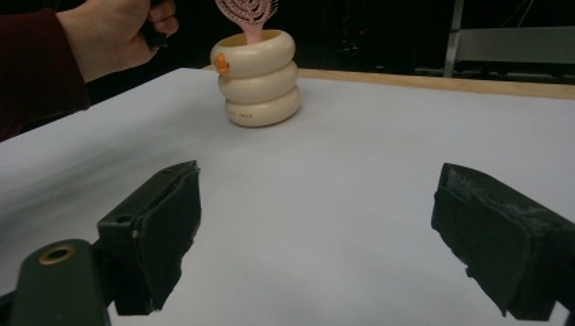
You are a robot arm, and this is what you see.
In this image, the depth of the brush at [246, 16] is roughly 344 millimetres.
The cup at [262, 78] appears at a camera distance of 338 millimetres.
The spot at pixel [139, 205] is at a depth of 68 millimetres.
As the crow flies, the brush at [246, 16] to the spot at pixel [341, 41] is 1531 millimetres.
The spot at pixel [243, 127] sits 384 millimetres from the camera.
In the real scene, the cup at [262, 78] and the spot at pixel [383, 309] are separated by 261 millimetres, point to point.
The estimated distance from the spot at pixel [194, 91] to the spot at pixel [139, 205] is 500 millimetres.
Measured from the camera, the farther of the spot at pixel [383, 309] and the spot at pixel [194, 91] is the spot at pixel [194, 91].
